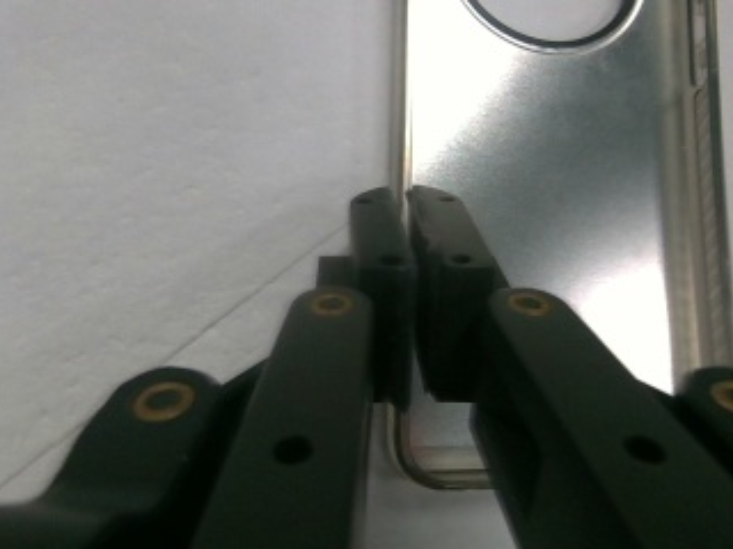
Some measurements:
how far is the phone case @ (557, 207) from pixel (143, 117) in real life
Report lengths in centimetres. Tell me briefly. That's roughly 9.6 cm.
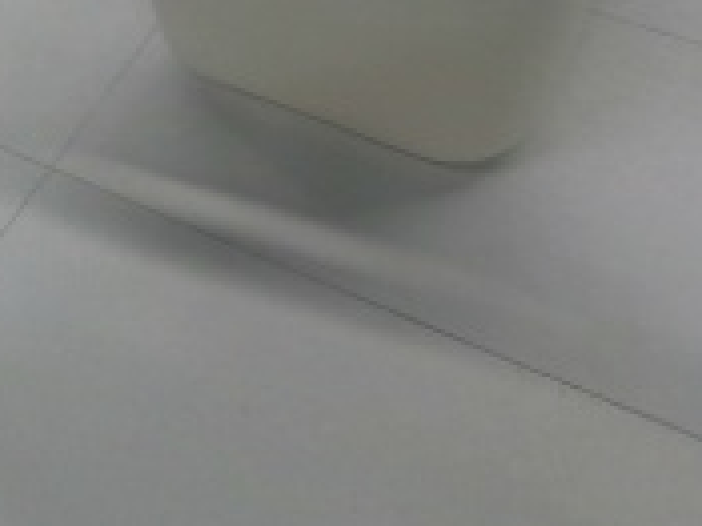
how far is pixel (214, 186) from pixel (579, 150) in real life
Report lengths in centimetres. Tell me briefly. That's roughly 8.1 cm.
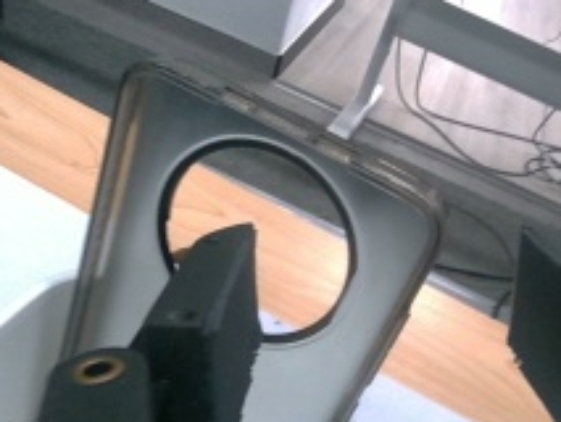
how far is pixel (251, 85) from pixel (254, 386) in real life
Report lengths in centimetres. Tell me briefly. That's roughly 161.6 cm.
